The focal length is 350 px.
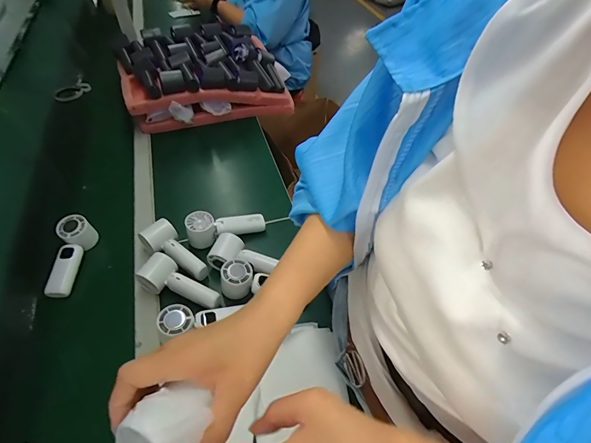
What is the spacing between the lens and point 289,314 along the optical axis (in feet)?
0.99

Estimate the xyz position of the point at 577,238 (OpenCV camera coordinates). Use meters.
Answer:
(0.119, 0.007, 0.147)

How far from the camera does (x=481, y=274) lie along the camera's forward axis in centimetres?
21.5

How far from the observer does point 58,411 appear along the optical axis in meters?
0.56

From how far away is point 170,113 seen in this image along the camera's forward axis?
0.92 m

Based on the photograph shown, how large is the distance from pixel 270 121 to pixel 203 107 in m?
0.56

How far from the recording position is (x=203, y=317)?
0.57m

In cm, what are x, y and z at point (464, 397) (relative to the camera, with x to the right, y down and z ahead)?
(11.5, 11.9, 23.5)

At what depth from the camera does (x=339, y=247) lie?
35.2 centimetres

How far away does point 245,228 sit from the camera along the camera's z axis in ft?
2.34

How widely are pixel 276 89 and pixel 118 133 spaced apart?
57.2 cm

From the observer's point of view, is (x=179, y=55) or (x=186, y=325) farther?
(x=179, y=55)

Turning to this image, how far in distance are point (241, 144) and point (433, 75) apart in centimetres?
82.0

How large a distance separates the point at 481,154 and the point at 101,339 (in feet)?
2.23

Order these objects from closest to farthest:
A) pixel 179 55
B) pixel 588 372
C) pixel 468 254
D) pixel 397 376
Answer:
pixel 588 372, pixel 468 254, pixel 397 376, pixel 179 55

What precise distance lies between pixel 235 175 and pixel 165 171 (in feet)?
0.62

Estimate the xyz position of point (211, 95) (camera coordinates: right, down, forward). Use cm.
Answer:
(-22.2, -33.6, 92.3)

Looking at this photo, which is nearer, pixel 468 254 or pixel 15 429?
pixel 468 254

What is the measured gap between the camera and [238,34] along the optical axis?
1.14m

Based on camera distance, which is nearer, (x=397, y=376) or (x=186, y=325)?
(x=397, y=376)

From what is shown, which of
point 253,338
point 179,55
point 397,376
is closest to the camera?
point 253,338

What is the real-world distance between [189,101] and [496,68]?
85.4 centimetres

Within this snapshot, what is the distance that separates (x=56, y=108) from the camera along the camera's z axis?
1.03m
